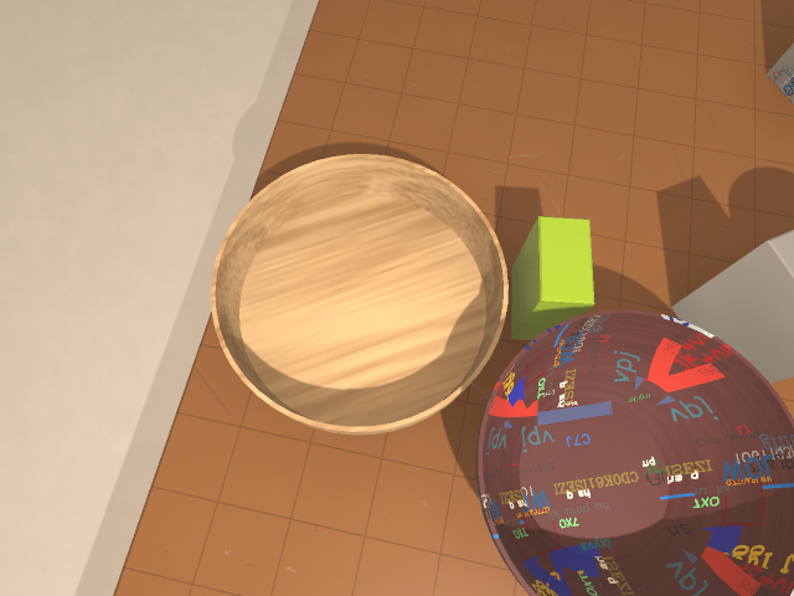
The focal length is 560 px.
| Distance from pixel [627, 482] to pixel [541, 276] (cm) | 11.1 |
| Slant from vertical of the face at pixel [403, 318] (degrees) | 90 |
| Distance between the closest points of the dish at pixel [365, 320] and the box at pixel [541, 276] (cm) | 0.9 |
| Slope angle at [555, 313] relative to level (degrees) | 90 |
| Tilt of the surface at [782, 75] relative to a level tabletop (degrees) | 90 |
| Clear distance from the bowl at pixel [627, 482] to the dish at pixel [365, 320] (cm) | 1.1 |
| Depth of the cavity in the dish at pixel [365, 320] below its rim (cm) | 3.3 |
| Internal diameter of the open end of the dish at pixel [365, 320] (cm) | 13.6 |
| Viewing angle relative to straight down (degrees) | 20 |
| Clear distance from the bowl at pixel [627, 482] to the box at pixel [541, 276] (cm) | 0.4 |
